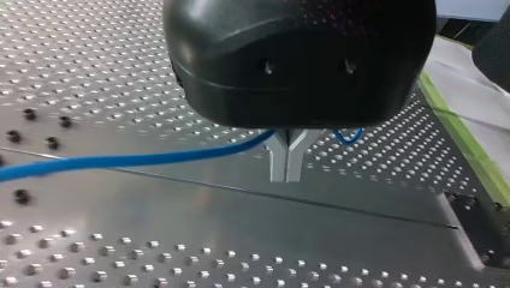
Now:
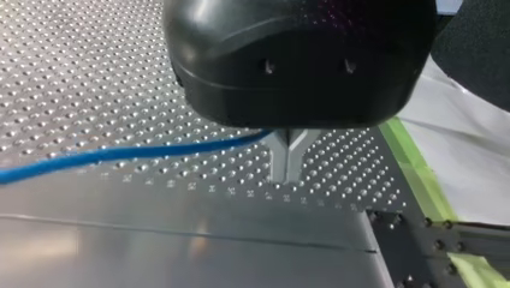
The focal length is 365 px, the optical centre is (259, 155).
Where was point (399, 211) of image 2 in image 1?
[472, 196]
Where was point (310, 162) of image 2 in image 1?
[387, 149]
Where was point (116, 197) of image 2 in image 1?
[236, 166]
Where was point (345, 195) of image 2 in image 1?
[423, 178]
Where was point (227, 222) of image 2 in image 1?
[330, 194]
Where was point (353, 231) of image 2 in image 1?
[435, 209]
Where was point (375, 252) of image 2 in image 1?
[456, 228]
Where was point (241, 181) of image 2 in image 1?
[332, 161]
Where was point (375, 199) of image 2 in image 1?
[449, 184]
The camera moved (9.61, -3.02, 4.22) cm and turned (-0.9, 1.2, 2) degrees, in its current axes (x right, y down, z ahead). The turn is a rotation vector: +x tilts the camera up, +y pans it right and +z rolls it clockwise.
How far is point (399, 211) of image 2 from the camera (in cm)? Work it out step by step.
Match in image 1: (472, 196)
Lens distortion: small
Corrected for the turn = (472, 196) rotated by (0.9, -1.2, -2) degrees = (463, 183)
Shift in x = 463 - 399 = 64 px
Pixels from centre = 463 - 259 = 204 px
Depth = (focal length · move right - pixels from centre · move ahead) / shift = (365 · 9.61 - 204 · 4.22) / 64 = (3507.65 - 860.88) / 64 = 2646.77 / 64 = 41.4 cm
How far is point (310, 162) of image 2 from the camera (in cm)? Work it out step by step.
Match in image 1: (387, 149)
Lens distortion: small
Corrected for the turn = (387, 149) rotated by (0.9, -1.2, -2) degrees = (378, 139)
Shift in x = 378 - 310 = 68 px
Pixels from centre = 378 - 259 = 119 px
Depth = (focal length · move right - pixels from centre · move ahead) / shift = (365 · 9.61 - 119 · 4.22) / 68 = (3507.65 - 502.18) / 68 = 3005.47 / 68 = 44.2 cm
